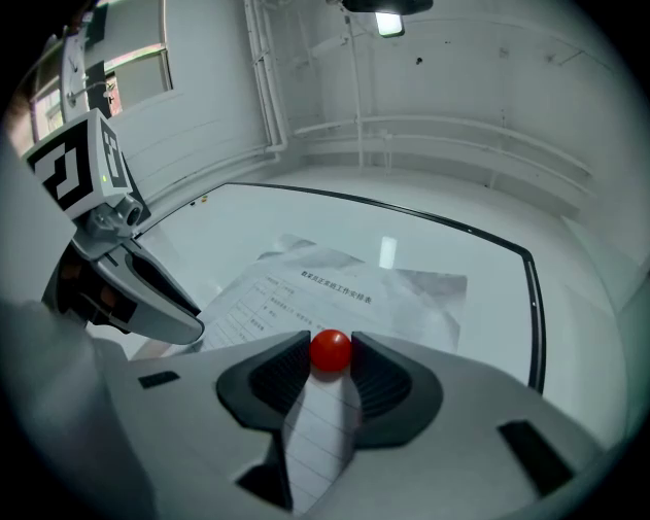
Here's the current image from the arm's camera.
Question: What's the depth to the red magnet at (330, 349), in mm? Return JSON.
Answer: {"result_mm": 104}

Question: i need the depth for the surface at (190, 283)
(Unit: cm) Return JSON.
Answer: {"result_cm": 20}

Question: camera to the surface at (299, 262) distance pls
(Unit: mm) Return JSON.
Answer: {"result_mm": 188}

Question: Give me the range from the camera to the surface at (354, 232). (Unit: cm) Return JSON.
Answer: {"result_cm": 21}

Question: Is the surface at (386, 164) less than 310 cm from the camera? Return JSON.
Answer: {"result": true}

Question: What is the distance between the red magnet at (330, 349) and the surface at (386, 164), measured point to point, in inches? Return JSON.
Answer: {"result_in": 68}

